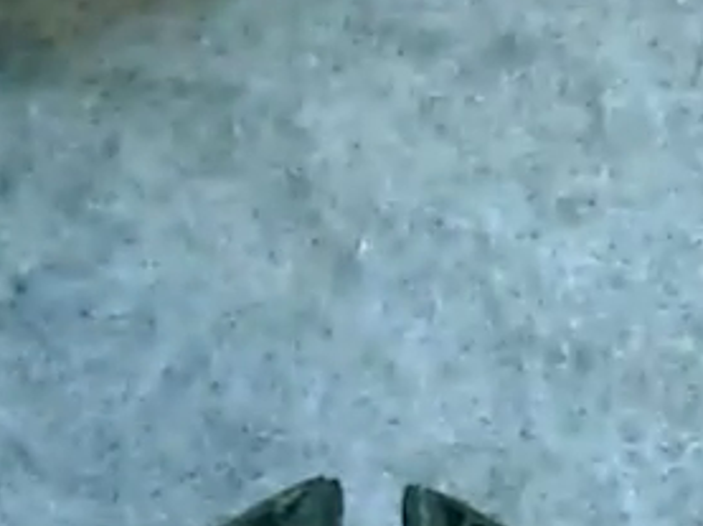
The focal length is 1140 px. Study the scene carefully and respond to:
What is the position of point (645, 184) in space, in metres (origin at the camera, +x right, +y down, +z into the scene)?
(0.043, -0.011, 0.163)

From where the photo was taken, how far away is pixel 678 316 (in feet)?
0.514

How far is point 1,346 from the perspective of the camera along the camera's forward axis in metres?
0.153

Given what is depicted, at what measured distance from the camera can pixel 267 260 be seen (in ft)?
0.517

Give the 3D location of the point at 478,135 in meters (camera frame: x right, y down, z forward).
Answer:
(0.018, -0.018, 0.164)

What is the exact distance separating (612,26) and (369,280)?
0.179 feet

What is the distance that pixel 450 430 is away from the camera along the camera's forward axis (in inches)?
5.96

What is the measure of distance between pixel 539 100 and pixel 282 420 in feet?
0.195

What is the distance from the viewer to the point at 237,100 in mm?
165

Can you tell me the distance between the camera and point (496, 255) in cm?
15.9

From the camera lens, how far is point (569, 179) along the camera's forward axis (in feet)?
0.533

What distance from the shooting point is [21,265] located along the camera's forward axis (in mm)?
156

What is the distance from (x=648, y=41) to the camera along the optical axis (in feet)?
0.557

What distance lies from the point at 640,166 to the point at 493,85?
0.080ft

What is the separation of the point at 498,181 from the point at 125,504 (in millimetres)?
67

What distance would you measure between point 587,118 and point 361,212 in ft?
0.119

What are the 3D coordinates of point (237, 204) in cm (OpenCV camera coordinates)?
(-1.6, -0.8, 16.0)
